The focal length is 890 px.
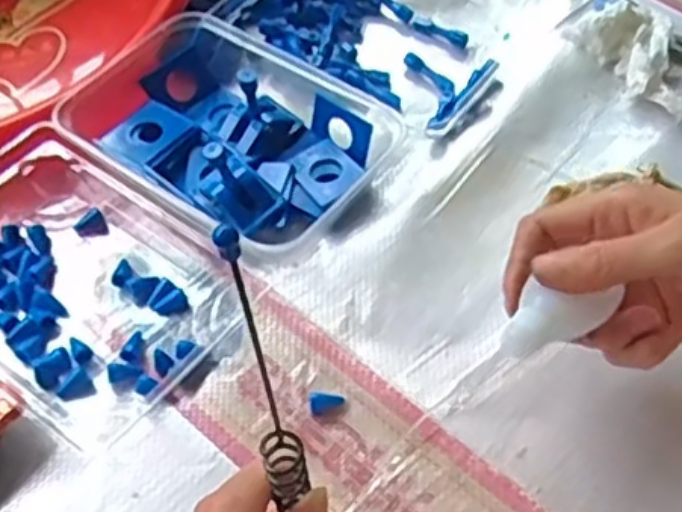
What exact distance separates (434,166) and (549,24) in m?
0.141

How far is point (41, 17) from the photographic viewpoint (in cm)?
60.2

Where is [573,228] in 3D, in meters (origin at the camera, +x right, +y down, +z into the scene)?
(0.100, -0.012, 0.373)

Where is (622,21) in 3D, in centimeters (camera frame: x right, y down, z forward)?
(17.1, -14.3, 53.1)

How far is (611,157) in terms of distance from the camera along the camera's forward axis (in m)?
0.490

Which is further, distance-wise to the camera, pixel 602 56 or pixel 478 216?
pixel 602 56

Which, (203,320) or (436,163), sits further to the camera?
(436,163)

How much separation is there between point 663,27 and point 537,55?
77mm

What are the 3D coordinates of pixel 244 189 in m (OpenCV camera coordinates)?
(-0.049, -0.034, 0.467)

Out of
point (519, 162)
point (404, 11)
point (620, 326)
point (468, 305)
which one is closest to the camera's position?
point (620, 326)

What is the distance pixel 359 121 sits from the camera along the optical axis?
48.5cm

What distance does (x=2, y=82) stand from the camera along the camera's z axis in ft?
1.854

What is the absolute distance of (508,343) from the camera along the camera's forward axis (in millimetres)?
341

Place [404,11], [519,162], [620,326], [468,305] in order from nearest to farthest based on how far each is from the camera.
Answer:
[620,326], [468,305], [519,162], [404,11]

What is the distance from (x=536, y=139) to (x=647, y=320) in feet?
0.551

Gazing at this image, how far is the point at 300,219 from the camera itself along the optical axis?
1.547 feet

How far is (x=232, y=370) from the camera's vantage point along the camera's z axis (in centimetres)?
42.9

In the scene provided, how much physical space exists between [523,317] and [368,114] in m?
0.183

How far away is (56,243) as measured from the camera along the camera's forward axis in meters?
0.489

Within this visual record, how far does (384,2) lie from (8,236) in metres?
0.268

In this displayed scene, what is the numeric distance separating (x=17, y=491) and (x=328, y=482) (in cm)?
13.7

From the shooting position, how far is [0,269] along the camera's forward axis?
473 mm

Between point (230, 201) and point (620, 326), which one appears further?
point (230, 201)
